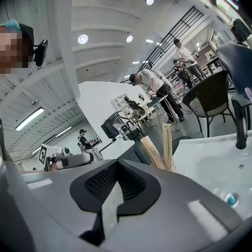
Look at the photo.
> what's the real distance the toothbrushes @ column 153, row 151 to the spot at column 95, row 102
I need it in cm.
Approximately 300.3cm.
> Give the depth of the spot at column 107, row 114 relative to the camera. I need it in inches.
Approximately 111.9in.
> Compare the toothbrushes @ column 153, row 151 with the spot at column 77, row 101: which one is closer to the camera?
The toothbrushes @ column 153, row 151.
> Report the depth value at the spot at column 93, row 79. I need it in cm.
Approximately 499.3cm.
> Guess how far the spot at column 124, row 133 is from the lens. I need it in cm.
Approximately 86.0cm.
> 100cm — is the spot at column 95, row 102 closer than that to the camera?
No.
